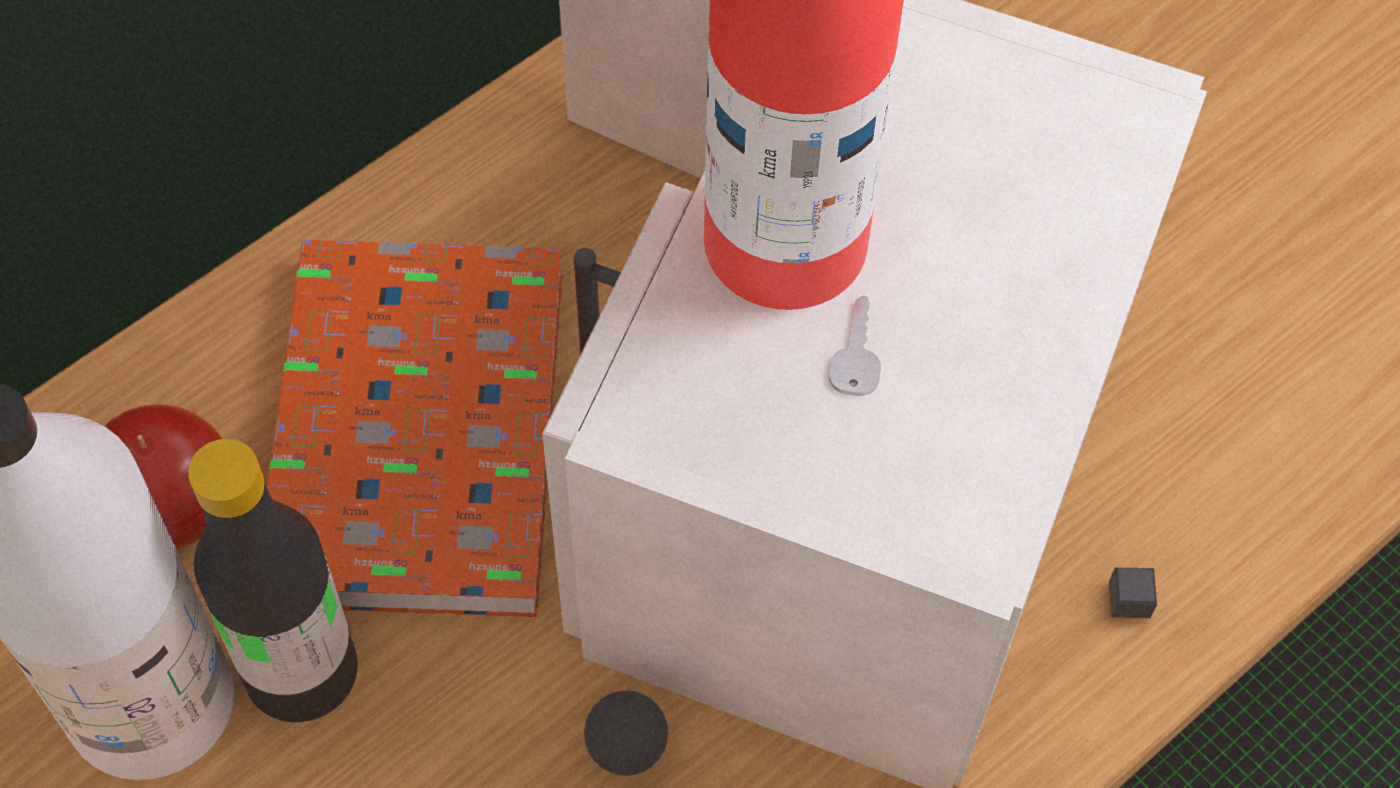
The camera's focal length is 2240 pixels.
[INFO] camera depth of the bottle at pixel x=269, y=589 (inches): 40.4
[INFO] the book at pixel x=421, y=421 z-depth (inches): 47.8
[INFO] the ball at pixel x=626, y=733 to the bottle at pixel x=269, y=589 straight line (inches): 7.8
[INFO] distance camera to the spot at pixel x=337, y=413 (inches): 47.9
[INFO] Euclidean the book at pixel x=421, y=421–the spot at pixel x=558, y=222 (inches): 6.4
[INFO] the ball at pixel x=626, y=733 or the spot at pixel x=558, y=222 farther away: spot at pixel x=558, y=222
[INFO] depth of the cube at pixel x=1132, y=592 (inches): 46.3
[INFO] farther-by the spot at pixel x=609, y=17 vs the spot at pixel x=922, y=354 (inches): 9.0
